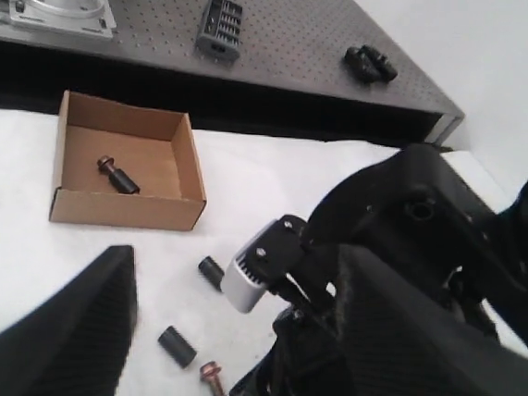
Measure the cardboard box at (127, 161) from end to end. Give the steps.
Physical size ≈ 15.4 cm
Opposite edges: (56, 156), (199, 168)
Size in the image = √((199 - 56)² + (168 - 156)²) = 144 px
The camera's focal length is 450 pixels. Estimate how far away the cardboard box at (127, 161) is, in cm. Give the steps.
Depth = focal length · physical size / size in the image = 450 · 15.4 / 144 = 48.1 cm
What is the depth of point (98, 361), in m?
0.091
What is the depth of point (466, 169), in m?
0.896
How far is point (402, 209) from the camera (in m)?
0.219
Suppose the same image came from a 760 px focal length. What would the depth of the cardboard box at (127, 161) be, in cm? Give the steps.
Depth = focal length · physical size / size in the image = 760 · 15.4 / 144 = 81.3 cm
